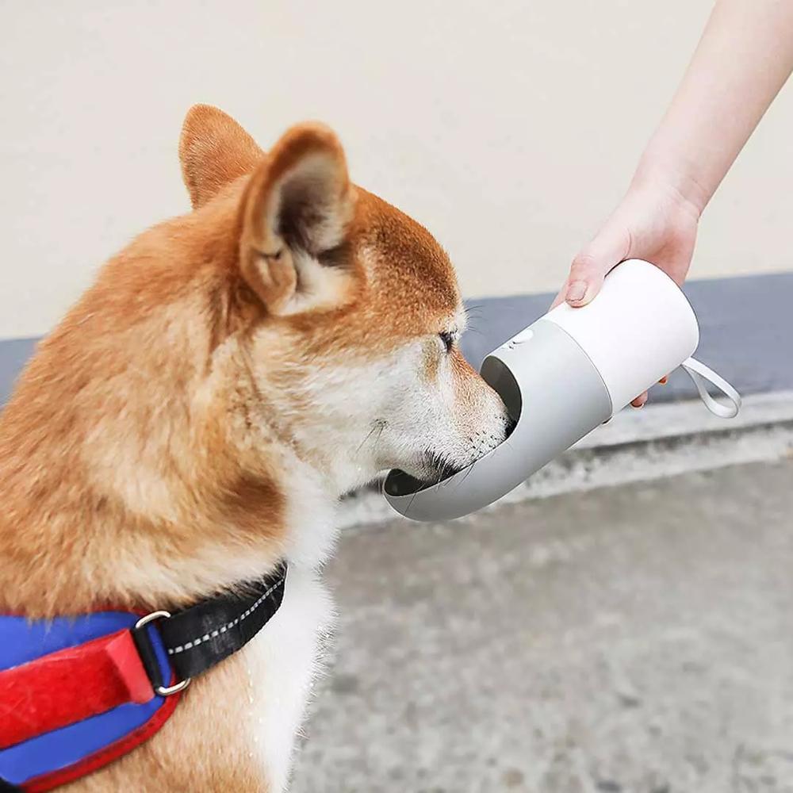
Prompt: How much does the metal d-ring measure along its longest side?
Response: 3.8 centimetres

Prompt: How wide does the hand have to open to take the silicone strap loop?
Response: 1.9 centimetres

Prompt: How far is the metal d-ring located at <176, 685> located from the silicone strap loop located at <714, 380>?
Response: 38.8 centimetres

Prompt: the depth at the silicone strap loop?
Response: 78.8 centimetres

Prompt: Where along the depth axis is the metal d-ring, counting from the camera?
Response: 57.9 centimetres

